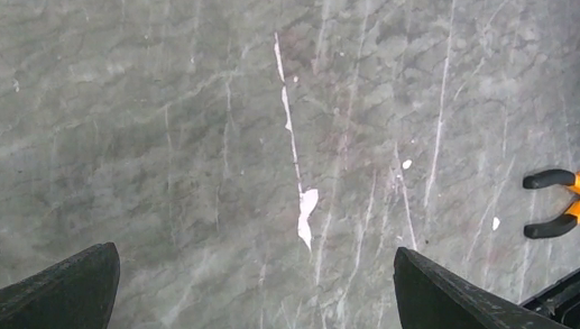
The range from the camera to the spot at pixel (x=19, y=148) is 7.3 inches.
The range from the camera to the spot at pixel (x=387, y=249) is 11.8 inches.
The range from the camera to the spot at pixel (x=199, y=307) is 9.0 inches.
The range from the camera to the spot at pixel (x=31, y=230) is 7.4 inches.
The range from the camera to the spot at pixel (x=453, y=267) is 13.2 inches.
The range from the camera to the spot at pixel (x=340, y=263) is 10.9 inches.
